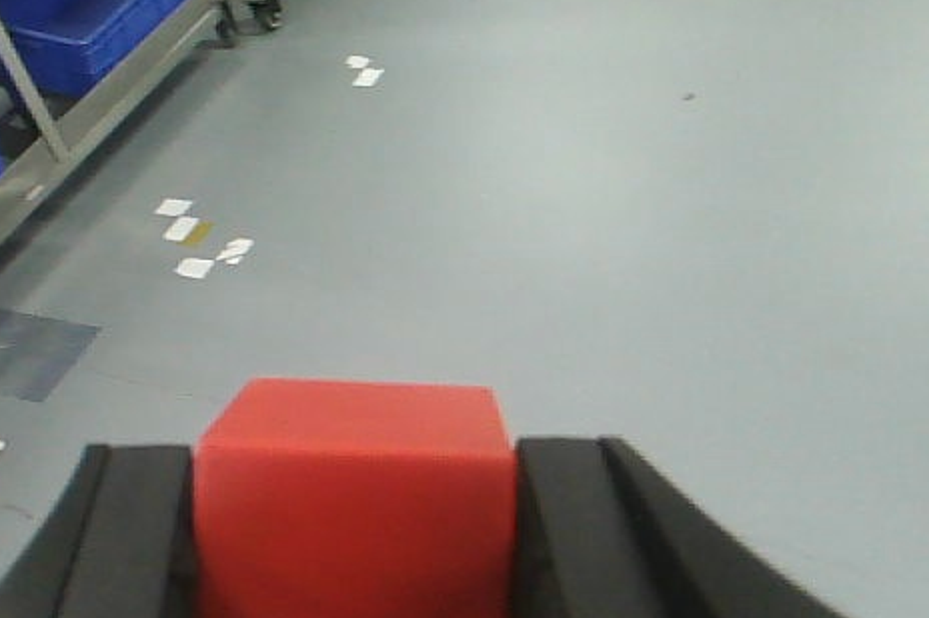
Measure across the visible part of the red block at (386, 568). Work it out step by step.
Real span ≈ 3.3 cm
Edges: (198, 563), (512, 572)
Apparent span = √((512 − 198)² + (572 − 563)²) = 314 px
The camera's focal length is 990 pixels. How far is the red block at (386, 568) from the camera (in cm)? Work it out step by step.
Distance from the camera = focal length × real span / apparent span = 990 × 3.3 / 314 = 10.4 cm
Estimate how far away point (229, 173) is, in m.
1.921
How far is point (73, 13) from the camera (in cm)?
200.2
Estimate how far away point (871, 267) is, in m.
1.474
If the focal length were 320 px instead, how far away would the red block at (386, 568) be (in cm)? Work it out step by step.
Distance from the camera = focal length × real span / apparent span = 320 × 3.3 / 314 = 3.4 cm
